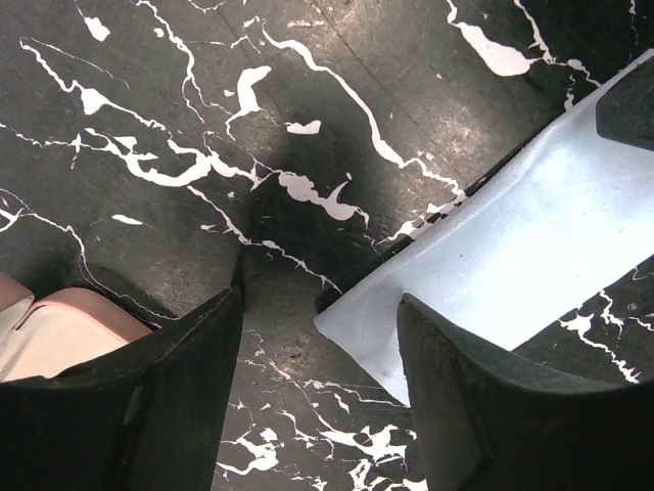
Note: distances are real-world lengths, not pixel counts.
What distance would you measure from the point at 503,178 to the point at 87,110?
0.14 m

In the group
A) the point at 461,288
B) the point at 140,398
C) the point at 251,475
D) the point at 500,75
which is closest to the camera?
the point at 140,398

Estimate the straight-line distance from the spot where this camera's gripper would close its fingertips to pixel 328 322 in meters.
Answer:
0.01

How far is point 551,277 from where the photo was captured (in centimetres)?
15.1

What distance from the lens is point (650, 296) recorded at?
0.509ft

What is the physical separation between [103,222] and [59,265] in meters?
0.03

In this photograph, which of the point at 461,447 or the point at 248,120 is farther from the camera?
the point at 248,120

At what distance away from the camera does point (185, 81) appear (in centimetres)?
12.5

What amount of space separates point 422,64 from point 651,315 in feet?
0.45

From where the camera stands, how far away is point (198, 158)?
0.13m

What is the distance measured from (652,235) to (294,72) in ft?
0.47

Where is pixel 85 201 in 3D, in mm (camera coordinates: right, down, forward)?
(-81, -16, 137)

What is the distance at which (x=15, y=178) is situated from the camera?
0.13 meters

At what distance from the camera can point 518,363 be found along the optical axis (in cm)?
8.1

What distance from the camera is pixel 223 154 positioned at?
0.13 metres

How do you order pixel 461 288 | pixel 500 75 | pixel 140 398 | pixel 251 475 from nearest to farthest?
1. pixel 140 398
2. pixel 500 75
3. pixel 461 288
4. pixel 251 475

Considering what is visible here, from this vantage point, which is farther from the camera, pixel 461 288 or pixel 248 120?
pixel 461 288

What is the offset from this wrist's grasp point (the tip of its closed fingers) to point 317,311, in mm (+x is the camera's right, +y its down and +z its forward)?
(1, 5, 5)

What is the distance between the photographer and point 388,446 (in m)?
0.18

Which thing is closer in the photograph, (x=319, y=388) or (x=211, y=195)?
(x=211, y=195)

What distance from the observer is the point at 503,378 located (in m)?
0.07

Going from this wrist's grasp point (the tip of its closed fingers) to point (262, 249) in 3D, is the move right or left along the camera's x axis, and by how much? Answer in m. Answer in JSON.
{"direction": "left", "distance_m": 0.019}

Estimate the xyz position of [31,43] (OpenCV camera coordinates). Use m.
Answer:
(-0.087, -0.062, 0.120)

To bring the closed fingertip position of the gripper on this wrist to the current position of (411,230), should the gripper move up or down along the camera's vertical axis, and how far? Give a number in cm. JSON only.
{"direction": "up", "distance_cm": 2.5}

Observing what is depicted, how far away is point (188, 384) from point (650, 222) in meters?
0.17

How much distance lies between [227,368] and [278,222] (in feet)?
0.17

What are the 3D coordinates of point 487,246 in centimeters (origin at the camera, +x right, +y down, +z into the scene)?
(6.1, -0.1, 14.5)
